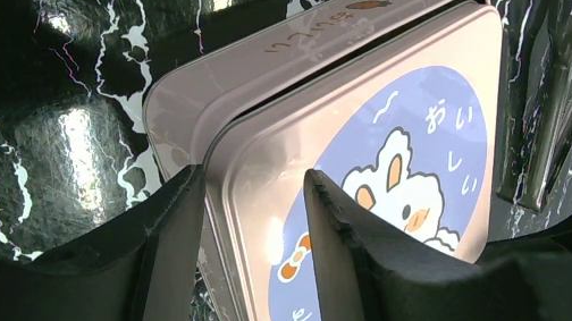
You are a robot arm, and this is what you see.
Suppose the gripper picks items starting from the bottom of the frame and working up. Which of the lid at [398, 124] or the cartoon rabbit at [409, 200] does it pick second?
the lid
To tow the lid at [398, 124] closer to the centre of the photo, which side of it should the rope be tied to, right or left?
left
